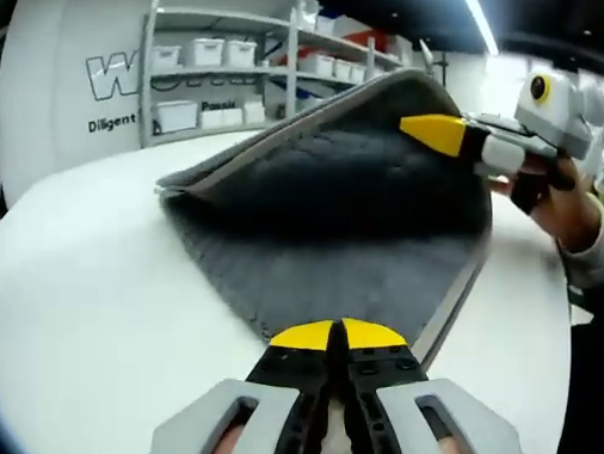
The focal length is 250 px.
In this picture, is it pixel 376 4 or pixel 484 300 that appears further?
pixel 376 4

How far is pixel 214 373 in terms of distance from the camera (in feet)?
0.364

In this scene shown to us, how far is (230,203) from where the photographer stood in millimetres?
240

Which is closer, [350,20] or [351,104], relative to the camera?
[351,104]

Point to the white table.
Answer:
(78, 293)

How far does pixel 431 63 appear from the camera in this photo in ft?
5.411

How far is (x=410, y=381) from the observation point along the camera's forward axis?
0.210 ft

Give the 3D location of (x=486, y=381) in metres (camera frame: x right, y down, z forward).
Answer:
(0.092, 0.085, 0.088)

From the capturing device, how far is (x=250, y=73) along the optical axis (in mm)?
2179

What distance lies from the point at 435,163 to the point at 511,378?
182mm

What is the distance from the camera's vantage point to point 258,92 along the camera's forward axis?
8.819ft

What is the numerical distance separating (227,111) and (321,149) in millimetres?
2452

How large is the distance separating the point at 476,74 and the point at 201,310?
6241 mm

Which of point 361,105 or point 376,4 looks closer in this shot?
point 361,105

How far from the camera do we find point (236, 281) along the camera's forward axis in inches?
7.07

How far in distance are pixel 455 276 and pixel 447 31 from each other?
221.49 inches

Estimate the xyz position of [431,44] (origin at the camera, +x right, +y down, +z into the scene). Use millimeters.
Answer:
(2745, -4009, 3985)

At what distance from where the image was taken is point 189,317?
146 millimetres
